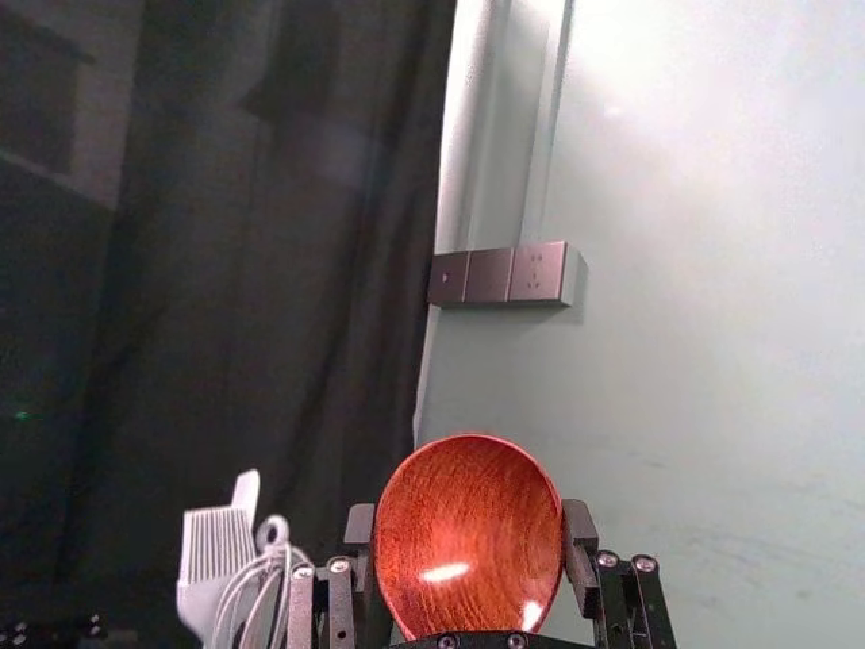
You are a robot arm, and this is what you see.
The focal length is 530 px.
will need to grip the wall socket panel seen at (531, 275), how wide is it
3.3 inches.
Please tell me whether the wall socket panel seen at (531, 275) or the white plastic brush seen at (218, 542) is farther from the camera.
The wall socket panel.
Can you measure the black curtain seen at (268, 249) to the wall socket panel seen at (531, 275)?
15.6 inches.
